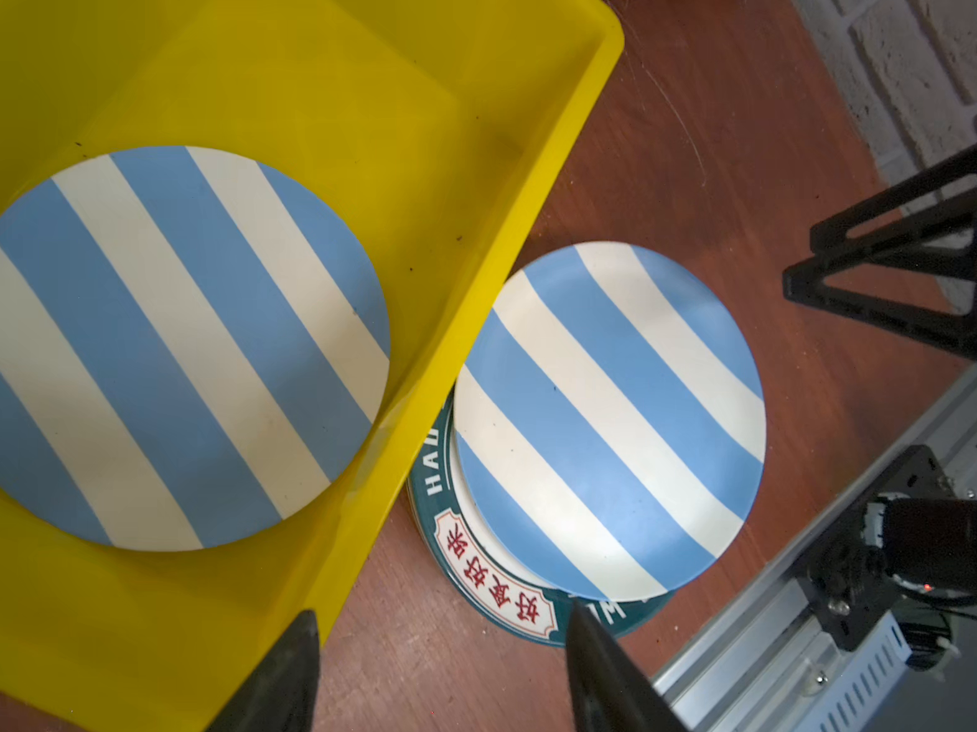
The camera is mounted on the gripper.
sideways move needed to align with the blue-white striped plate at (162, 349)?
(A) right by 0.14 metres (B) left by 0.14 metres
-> (B) left by 0.14 metres
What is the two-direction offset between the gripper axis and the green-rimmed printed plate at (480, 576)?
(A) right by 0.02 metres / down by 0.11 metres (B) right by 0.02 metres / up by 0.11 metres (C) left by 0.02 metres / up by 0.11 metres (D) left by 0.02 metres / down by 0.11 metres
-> (A) right by 0.02 metres / down by 0.11 metres
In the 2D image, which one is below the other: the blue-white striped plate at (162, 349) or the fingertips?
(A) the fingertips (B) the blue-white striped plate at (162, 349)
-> (A) the fingertips
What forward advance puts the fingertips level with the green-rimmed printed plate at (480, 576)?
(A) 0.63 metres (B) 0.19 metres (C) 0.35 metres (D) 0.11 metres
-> (D) 0.11 metres
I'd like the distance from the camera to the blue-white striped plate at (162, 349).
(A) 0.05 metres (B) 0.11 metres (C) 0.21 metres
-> (C) 0.21 metres
